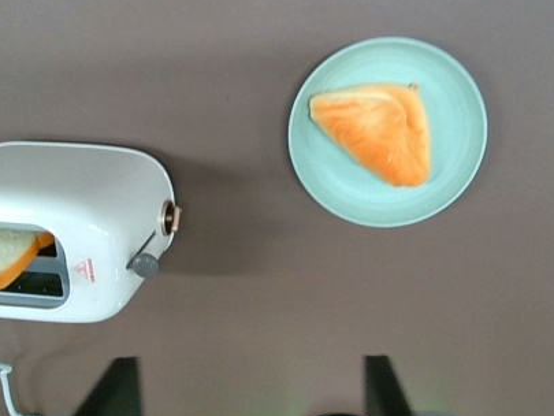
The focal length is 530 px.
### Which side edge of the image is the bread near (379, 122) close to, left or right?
right

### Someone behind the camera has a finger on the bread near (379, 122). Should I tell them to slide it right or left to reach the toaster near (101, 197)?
left

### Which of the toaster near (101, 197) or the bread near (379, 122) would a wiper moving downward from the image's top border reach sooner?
the bread

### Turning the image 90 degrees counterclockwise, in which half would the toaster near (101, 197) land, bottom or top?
bottom

